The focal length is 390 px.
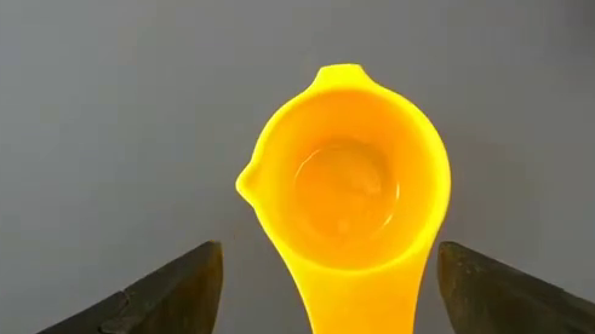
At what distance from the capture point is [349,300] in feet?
0.49

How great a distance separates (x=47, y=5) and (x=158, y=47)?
0.07 meters

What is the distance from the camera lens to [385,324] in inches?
5.82

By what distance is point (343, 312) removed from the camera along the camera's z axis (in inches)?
5.85

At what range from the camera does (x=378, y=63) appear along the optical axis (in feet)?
0.69

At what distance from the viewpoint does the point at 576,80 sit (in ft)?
0.68

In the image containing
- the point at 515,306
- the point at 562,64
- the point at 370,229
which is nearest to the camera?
the point at 515,306

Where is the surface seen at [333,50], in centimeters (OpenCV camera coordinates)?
(1.9, -6.1, 21.1)

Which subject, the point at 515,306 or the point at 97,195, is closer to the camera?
the point at 515,306

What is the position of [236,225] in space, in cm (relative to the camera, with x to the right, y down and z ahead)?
(-3.0, 2.9, 19.4)

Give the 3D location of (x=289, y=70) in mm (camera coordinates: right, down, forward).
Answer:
(-4, -50, 208)

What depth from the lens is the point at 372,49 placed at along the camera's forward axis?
0.692ft

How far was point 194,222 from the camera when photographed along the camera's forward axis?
0.19 meters

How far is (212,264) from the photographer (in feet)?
0.31

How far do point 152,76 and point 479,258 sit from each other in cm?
17.9

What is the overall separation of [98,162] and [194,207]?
0.06 m

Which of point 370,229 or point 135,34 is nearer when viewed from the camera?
point 370,229

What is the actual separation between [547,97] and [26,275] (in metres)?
0.28

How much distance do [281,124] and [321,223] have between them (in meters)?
0.05

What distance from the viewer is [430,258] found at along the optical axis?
0.19 m

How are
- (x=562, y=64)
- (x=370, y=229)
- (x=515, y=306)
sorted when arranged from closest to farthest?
(x=515, y=306) < (x=370, y=229) < (x=562, y=64)

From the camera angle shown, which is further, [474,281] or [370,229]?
[370,229]

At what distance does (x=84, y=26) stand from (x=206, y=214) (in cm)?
12.2
